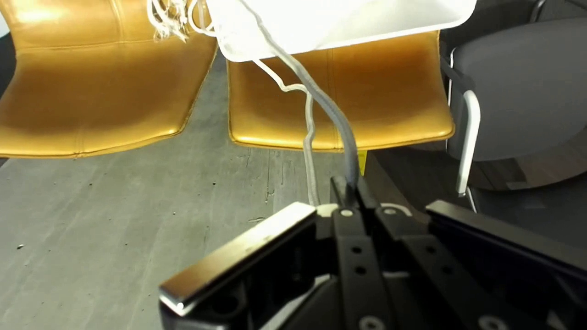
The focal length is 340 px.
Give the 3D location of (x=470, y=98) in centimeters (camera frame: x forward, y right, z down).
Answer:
(87.8, 46.3, -17.4)

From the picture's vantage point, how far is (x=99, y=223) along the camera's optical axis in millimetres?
554

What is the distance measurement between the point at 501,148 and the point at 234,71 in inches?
41.69

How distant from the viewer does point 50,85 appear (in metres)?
0.608

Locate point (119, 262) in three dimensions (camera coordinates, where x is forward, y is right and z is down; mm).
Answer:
(493, -254, 143)

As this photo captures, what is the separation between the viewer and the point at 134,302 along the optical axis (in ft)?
1.455

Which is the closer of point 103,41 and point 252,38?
point 252,38

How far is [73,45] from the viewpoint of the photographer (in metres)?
0.662

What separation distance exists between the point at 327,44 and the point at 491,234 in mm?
472

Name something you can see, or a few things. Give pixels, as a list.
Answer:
- white rope [331, 109]

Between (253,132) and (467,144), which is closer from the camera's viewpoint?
(253,132)

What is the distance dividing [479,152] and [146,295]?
1.196 meters

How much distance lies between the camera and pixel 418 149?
161.8 centimetres

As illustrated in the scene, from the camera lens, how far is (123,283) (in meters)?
0.466

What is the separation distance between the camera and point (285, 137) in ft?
1.691

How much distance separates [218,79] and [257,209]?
486 mm

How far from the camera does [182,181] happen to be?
616 millimetres

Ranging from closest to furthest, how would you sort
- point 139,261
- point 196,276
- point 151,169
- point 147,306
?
point 196,276
point 147,306
point 139,261
point 151,169
